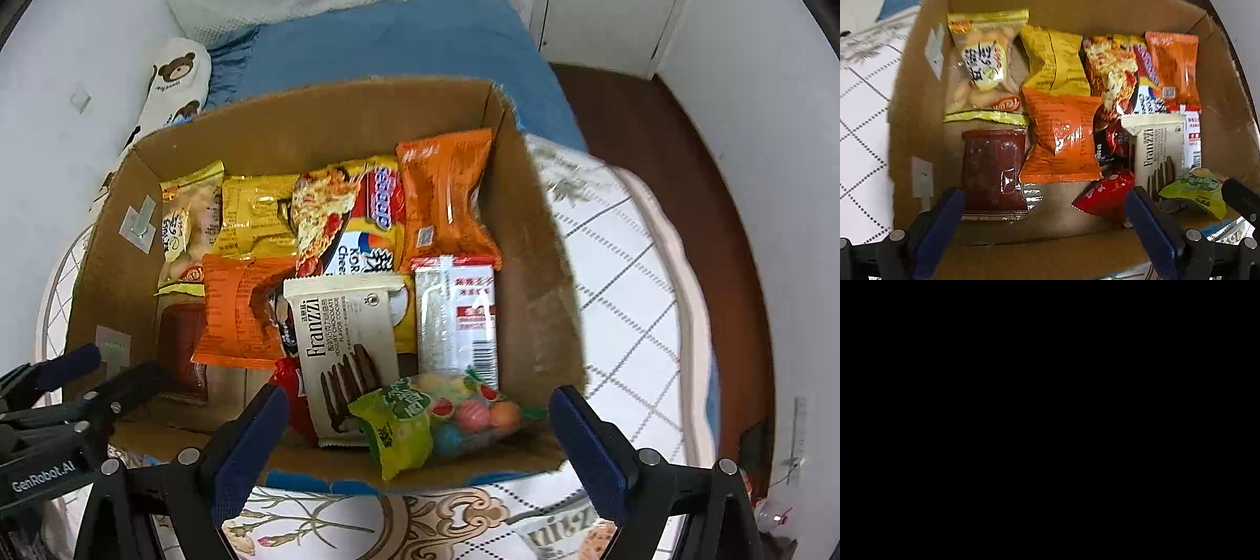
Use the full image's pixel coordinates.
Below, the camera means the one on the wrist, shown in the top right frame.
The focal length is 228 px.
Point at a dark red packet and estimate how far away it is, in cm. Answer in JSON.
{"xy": [993, 174], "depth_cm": 20.0}
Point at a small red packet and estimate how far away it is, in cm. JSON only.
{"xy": [1107, 194], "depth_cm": 20.0}
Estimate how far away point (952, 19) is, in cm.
20.9
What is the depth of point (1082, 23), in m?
0.247
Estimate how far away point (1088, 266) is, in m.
0.124
